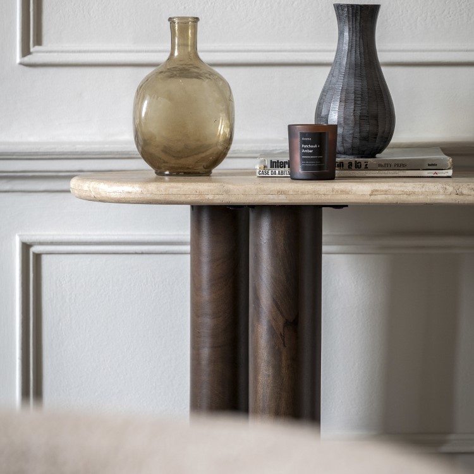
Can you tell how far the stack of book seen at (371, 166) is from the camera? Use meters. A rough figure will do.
Roughly 1.7 m
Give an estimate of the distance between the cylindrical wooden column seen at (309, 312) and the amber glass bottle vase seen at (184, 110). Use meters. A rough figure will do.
Roughly 0.4 m
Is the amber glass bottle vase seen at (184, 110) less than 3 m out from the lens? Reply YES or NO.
YES
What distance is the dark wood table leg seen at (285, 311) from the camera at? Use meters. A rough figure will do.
Roughly 1.6 m
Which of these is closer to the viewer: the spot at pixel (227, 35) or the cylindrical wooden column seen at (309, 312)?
The cylindrical wooden column seen at (309, 312)
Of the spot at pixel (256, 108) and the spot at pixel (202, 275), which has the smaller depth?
The spot at pixel (202, 275)
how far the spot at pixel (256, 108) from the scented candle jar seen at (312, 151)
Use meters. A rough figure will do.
Roughly 0.5 m
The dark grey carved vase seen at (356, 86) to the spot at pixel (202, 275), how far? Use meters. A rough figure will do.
Roughly 0.4 m
